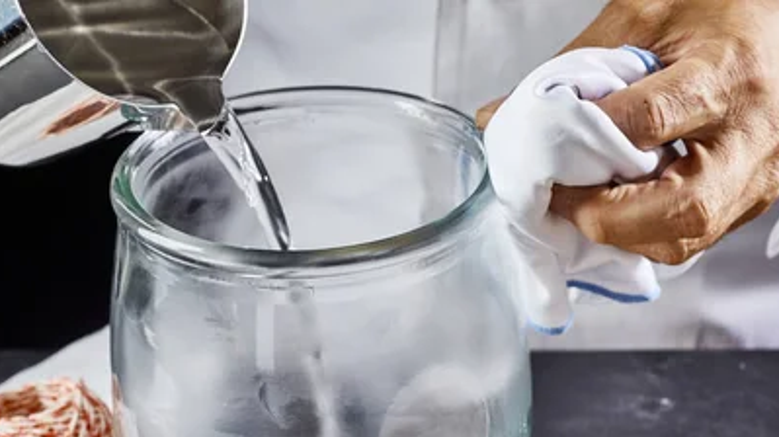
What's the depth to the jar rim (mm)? 857 millimetres
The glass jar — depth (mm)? 904 millimetres
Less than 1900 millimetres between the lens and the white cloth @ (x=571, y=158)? Yes
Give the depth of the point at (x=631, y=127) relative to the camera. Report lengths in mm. 884 millimetres
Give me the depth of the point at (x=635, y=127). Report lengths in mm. 884 millimetres
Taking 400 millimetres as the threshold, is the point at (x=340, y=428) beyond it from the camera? Yes
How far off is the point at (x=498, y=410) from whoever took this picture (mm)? 943 millimetres
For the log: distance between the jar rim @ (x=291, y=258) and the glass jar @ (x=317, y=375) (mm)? 61 millimetres
